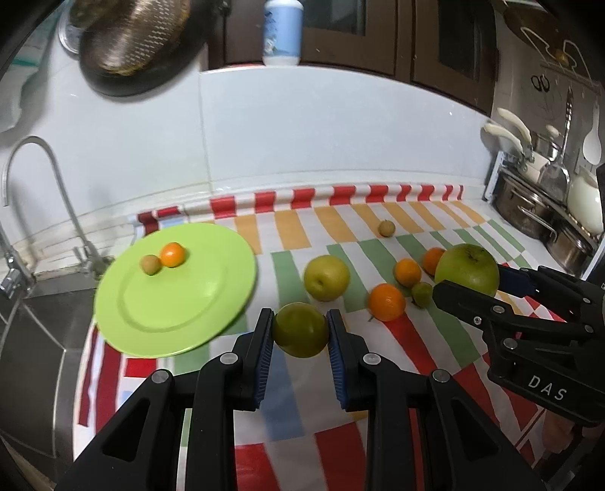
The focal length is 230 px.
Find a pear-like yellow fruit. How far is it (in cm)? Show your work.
Pixel: (326, 278)
Edges: (302, 278), (350, 278)
Apparent span = 350 - 302 = 48 px
Real span ≈ 5.0 cm
Distance from the camera = focal length · real span / apparent span = 230 · 5.0 / 48 = 24.0 cm
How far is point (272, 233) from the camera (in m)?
0.350
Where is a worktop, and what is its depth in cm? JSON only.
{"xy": [435, 359], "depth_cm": 19.3}
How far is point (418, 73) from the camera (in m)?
0.347
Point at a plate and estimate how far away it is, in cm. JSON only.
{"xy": [151, 321], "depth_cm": 21.4}
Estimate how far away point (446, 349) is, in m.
0.200
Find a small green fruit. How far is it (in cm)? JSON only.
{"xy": [301, 329], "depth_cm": 10.2}
